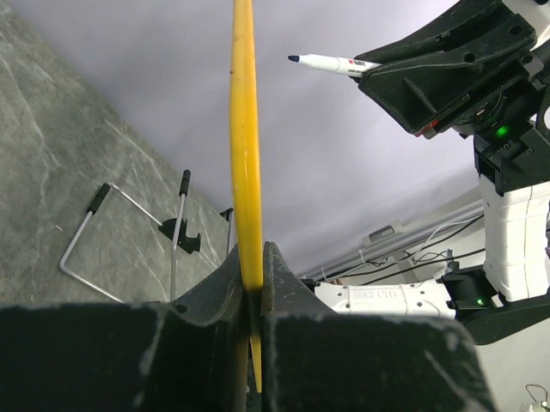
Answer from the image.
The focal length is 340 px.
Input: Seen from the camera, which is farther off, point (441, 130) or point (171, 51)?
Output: My answer is point (171, 51).
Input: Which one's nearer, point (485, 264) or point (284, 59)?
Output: That would be point (485, 264).
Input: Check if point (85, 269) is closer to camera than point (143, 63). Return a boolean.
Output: true
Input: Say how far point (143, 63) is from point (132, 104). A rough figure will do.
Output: That's roughly 3 inches.
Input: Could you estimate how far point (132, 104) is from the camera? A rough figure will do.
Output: 23 inches, roughly.
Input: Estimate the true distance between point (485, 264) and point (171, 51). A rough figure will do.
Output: Roughly 23 inches.
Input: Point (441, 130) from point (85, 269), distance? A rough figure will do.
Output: It comes to 15 inches.
